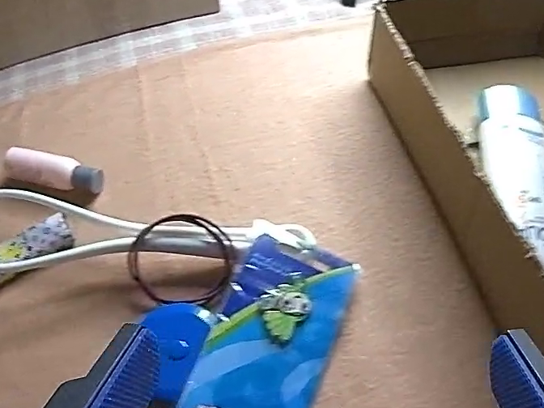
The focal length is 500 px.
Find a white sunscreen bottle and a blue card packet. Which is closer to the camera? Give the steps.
White sunscreen bottle: at (513, 137), depth ≈ 28.2 cm
Blue card packet: at (257, 375), depth ≈ 21.7 cm
Depths: 21.7 < 28.2
Closer to the camera: blue card packet
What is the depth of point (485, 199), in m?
0.229
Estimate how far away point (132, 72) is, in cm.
35.4
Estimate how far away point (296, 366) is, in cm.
22.4
